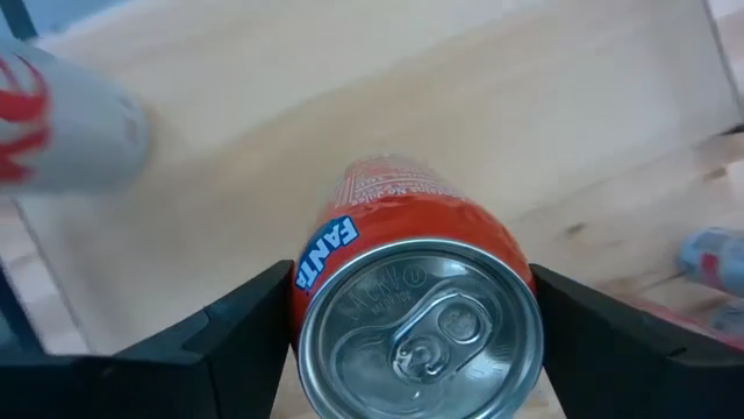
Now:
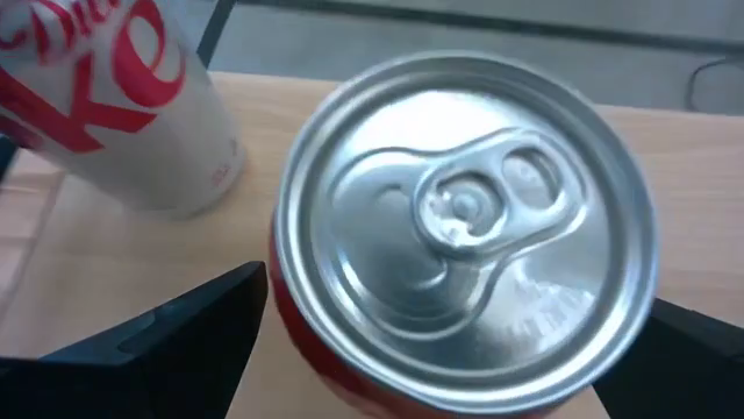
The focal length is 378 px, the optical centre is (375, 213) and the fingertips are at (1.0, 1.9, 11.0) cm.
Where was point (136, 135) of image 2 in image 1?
[52, 147]
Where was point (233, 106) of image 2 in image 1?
[91, 62]
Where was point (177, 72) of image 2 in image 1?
[36, 81]
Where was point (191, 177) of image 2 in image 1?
[113, 148]
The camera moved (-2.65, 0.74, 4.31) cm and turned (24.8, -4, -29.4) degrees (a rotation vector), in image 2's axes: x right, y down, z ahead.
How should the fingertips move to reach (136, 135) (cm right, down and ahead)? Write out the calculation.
Same point in image 1: (52, 147)
Lens distortion: small
Corrected for the turn = (52, 147) rotated by (-24.8, 4, 29.4) degrees = (139, 175)
Shift in y = 175 - 135 = 40 px
Pixels from centre = 175 - 213 = -38 px
Depth = (focal length × move down - pixels from centre × move ahead) / shift = (378 × 0.74 - (-38) × 4.31) / 40 = (279.72 - (-163.78)) / 40 = 443.5 / 40 = 11.1 cm
Right of the camera = (x - centre x) × depth / focal length = (136 - 375) × 11.1 / 378 = -7.0 cm
Down from the camera = (y - centre y) × depth / focal length = (135 - 213) × 11.1 / 378 = -2.3 cm
From the fingertips = (right, down, depth) - fingertips = (-7.0, -2.3, 11.1) - (1.0, 1.9, 11.0) = (-8.0, -4.2, 0.1) cm
If I closed now, would that point be between the fingertips? no
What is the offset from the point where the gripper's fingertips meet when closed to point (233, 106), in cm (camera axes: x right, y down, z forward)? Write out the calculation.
Same point in image 1: (91, 62)
Lens distortion: small
Corrected for the turn = (91, 62) rotated by (-24.8, 4, 29.4) degrees = (216, 136)
Shift in y = 136 - 106 = 30 px
Pixels from centre = 136 - 213 = -77 px
Depth = (focal length × move down - pixels from centre × move ahead) / shift = (378 × 0.74 - (-77) × 4.31) / 30 = (279.72 - (-331.87)) / 30 = 611.59 / 30 = 20.4 cm
Right of the camera = (x - centre x) × depth / focal length = (233 - 375) × 20.4 / 378 = -7.7 cm
Down from the camera = (y - centre y) × depth / focal length = (106 - 213) × 20.4 / 378 = -5.8 cm
From the fingertips = (right, down, depth) - fingertips = (-7.7, -5.8, 20.4) - (1.0, 1.9, 11.0) = (-8.7, -7.7, 9.4) cm
If I closed now, would that point be between the fingertips? no
